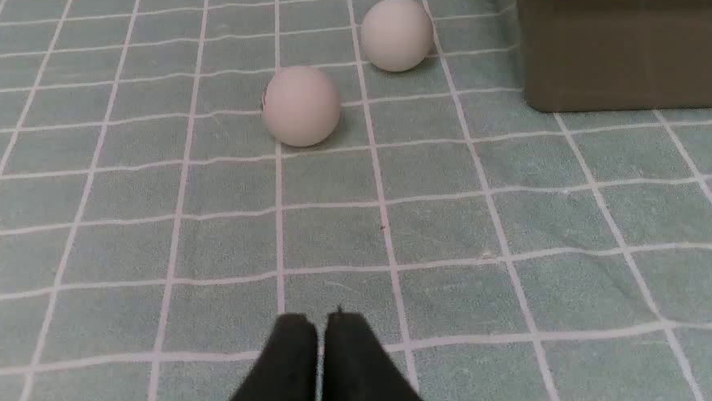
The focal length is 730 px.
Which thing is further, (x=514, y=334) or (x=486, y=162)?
(x=486, y=162)

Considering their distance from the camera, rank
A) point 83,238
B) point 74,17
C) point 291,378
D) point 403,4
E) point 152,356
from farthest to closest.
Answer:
point 74,17, point 403,4, point 83,238, point 152,356, point 291,378

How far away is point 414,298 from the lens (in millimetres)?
291

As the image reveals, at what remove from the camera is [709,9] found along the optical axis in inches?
12.74

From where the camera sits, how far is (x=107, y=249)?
0.312 meters

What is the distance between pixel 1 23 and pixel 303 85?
0.238 m

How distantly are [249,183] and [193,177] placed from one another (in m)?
0.028

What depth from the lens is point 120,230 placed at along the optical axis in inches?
12.58

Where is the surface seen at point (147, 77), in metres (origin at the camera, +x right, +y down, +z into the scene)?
(-0.119, -0.070, 0.408)

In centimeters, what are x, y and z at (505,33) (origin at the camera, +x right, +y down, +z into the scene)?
(8.7, -9.8, 43.2)

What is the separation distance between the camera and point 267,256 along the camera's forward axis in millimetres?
308

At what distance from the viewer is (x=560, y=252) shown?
1.013 ft

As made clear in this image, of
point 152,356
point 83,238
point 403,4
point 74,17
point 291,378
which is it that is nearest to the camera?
point 291,378

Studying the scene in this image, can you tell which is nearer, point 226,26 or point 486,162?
point 486,162

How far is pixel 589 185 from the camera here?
33.7 centimetres

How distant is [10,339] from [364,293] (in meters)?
0.139

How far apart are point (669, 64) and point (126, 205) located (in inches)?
10.19

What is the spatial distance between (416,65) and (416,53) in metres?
0.016

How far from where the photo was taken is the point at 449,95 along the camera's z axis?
389mm

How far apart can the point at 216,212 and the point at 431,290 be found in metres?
0.103

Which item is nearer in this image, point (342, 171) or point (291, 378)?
point (291, 378)

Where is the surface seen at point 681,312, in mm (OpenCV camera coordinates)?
(122, 42, 288)

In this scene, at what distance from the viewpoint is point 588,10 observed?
0.325 metres
